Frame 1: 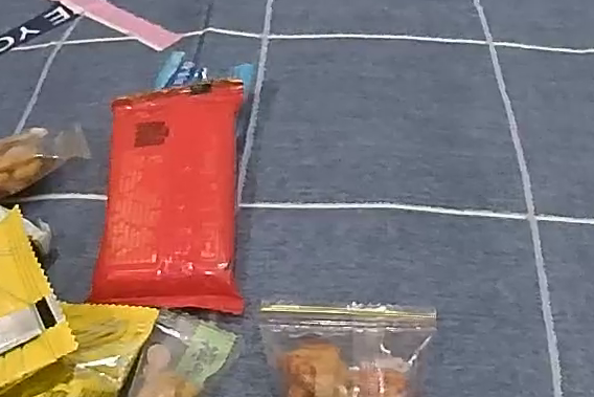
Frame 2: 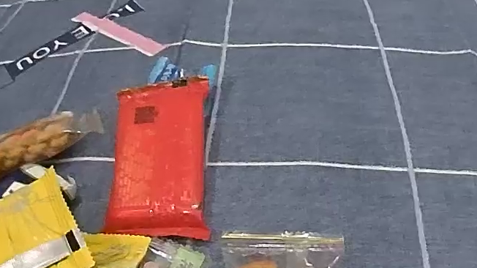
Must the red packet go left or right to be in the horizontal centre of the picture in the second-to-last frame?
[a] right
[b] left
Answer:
a
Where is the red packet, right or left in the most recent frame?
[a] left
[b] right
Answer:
a
